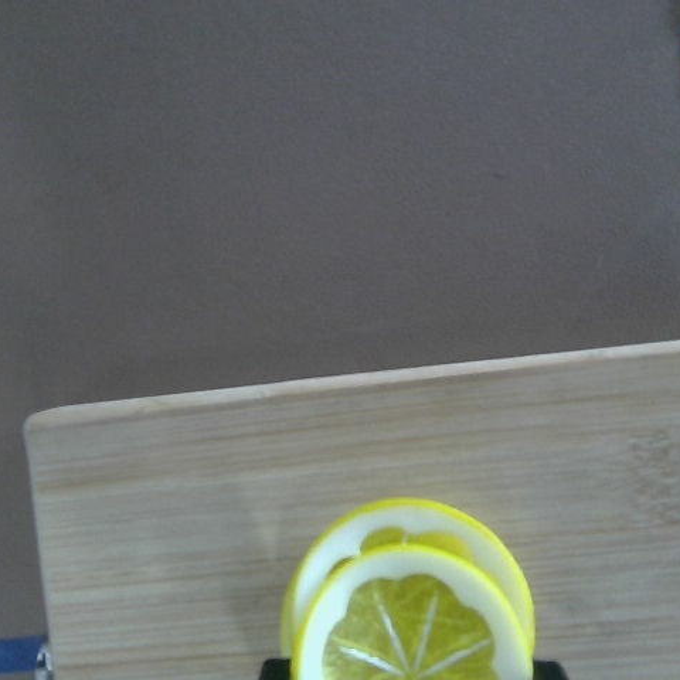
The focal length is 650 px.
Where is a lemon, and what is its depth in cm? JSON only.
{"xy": [408, 612], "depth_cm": 12.4}
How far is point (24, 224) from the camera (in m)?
0.184
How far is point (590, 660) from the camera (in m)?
0.160
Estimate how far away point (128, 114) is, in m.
0.180
